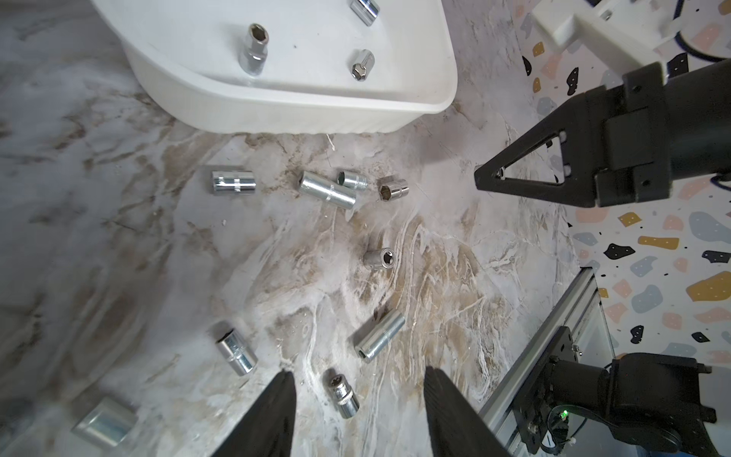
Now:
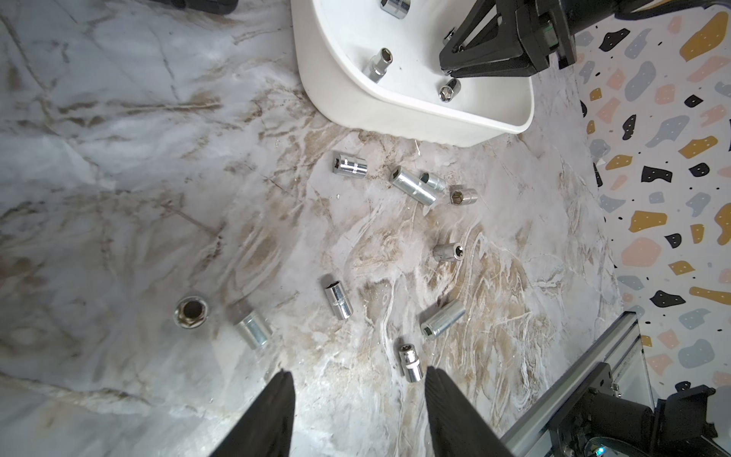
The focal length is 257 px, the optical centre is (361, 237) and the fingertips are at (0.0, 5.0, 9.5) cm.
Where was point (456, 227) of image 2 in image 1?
[389, 225]
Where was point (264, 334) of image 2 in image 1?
[123, 427]
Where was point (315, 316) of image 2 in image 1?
[209, 377]
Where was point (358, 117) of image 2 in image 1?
[229, 122]
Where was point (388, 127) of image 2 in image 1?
[279, 127]
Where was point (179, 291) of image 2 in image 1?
out of view
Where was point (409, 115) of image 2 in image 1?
[295, 112]
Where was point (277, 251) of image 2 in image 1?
[138, 312]
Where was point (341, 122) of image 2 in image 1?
[211, 129]
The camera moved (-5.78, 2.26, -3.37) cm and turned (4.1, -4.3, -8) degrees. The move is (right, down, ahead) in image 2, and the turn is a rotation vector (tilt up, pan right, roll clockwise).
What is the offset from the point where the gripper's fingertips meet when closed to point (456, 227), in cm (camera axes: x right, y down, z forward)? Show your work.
In image 1: (389, 225)
Lens distortion: small
Corrected for the turn = (389, 225) rotated by (-4.1, 4.3, 8) degrees = (409, 249)
Shift in x = 409 - 456 = -47 px
Pixels from centre = 409 - 361 = 48 px
Depth = (focal length * move right - pixels from centre * move ahead) / shift = (257 * (-5.78) - 48 * (-3.37)) / (-47) = (-1485.46 - (-161.76)) / (-47) = -1323.7 / (-47) = 28.2 cm
Right of the camera = (x - centre x) * depth / focal length = (456 - 361) * 28.2 / 257 = 10.4 cm
Down from the camera = (y - centre y) * depth / focal length = (227 - 237) * 28.2 / 257 = -1.1 cm
Offset = (right, down, depth) - fingertips = (10.4, -1.1, 28.2) - (0.0, 5.0, 9.5) = (10.4, -6.1, 18.7) cm
Between the fingers? no
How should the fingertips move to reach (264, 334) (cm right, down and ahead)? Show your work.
In image 1: (123, 427)
Lens distortion: small
Corrected for the turn = (123, 427) rotated by (-4.1, 4.3, 8) degrees = (122, 409)
Shift in x = 122 - 264 = -142 px
Pixels from centre = 122 - 361 = -239 px
Depth = (focal length * move right - pixels from centre * move ahead) / shift = (257 * (-5.78) - (-239) * (-3.37)) / (-142) = (-1485.46 - 805.43) / (-142) = -2290.89 / (-142) = 16.1 cm
Right of the camera ≈ -6.1 cm
Down from the camera ≈ 5.7 cm
Offset = (right, down, depth) - fingertips = (-6.1, 5.7, 16.1) - (0.0, 5.0, 9.5) = (-6.1, 0.7, 6.6) cm
Between the fingers? no
